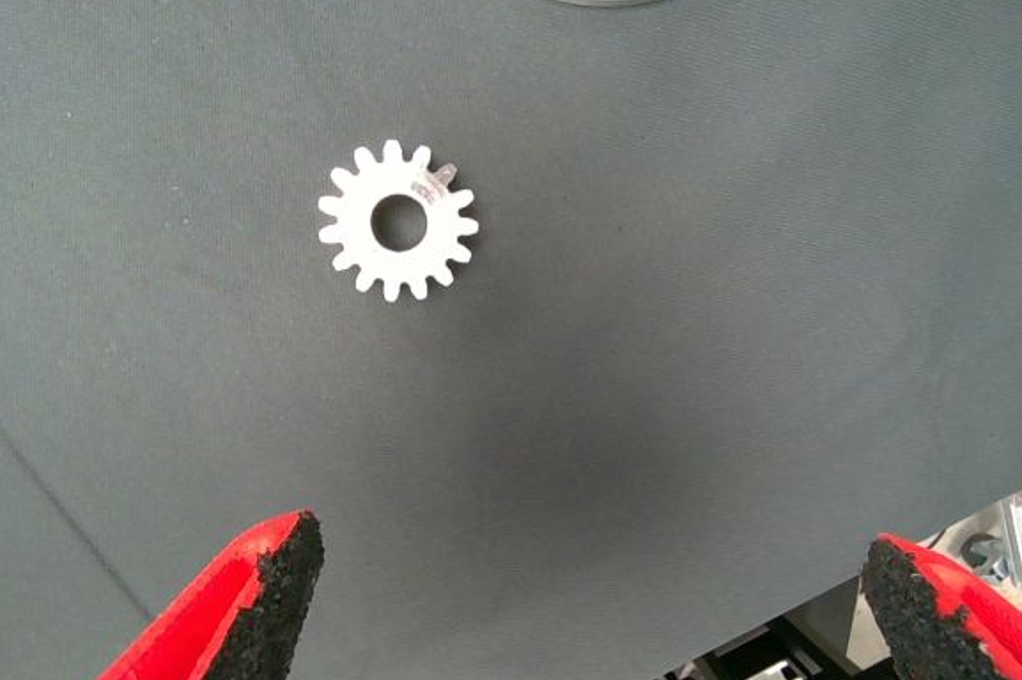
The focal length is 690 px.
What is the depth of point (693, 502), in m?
0.24
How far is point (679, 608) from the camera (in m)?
0.25
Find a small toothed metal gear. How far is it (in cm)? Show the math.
Position in the image: (387, 177)
Endpoints: (355, 265), (448, 165)
Span in pixels = √((448 - 355)² + (265 - 165)²) = 137 px
Actual span ≈ 3.7 cm
Distance from the camera = focal length · actual span / span in pixels = 690 · 3.7 / 137 = 18.6 cm
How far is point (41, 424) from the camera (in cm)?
20.3
